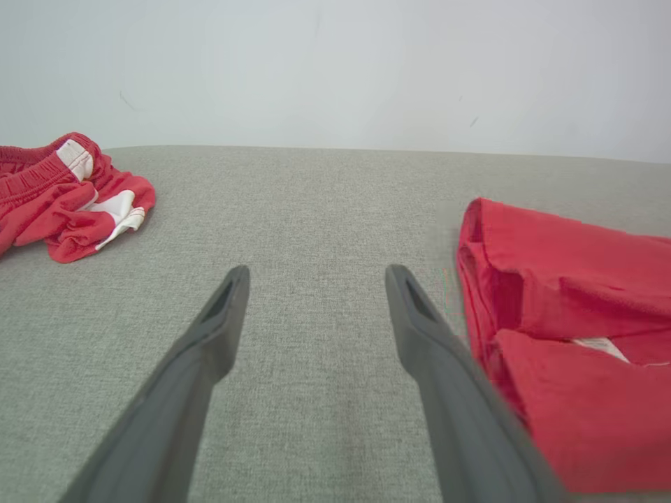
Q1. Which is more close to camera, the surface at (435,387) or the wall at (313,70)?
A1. The surface at (435,387).

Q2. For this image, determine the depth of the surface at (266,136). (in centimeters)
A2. 59.0 centimeters.

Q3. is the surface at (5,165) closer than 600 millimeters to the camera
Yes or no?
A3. Yes.

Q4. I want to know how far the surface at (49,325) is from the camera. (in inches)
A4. 7.4 inches.

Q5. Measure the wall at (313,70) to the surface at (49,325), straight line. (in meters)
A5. 0.501 meters.

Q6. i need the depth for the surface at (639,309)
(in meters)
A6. 0.189 meters.

